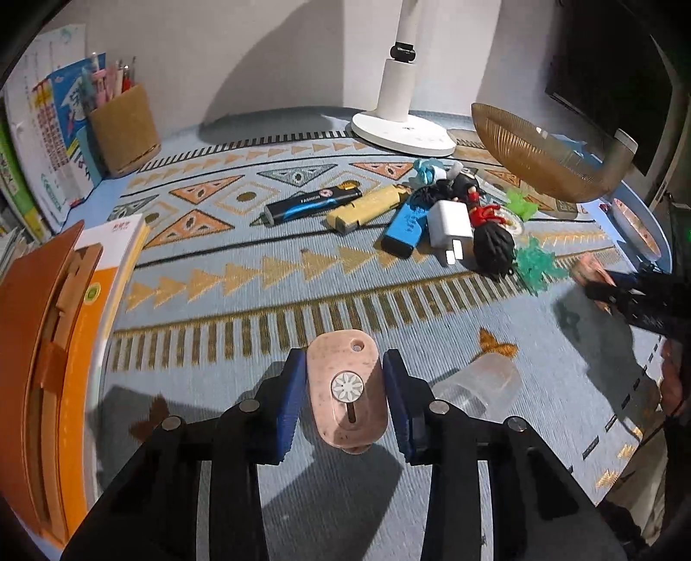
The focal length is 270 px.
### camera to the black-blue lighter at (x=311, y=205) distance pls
Roughly 20.3 centimeters.

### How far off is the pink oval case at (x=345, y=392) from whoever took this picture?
The camera is 11.0 centimeters from the pink oval case at (x=345, y=392).

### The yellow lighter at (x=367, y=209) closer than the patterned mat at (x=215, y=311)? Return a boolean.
False

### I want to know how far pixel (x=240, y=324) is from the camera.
Somewhere near 14.7 centimeters.

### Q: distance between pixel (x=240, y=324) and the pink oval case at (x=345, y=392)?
Just about 7.6 centimeters.

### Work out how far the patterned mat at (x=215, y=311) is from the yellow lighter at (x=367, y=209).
Roughly 13.4 centimeters in a straight line.

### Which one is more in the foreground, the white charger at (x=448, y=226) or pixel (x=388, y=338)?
Pixel (x=388, y=338), it seems.

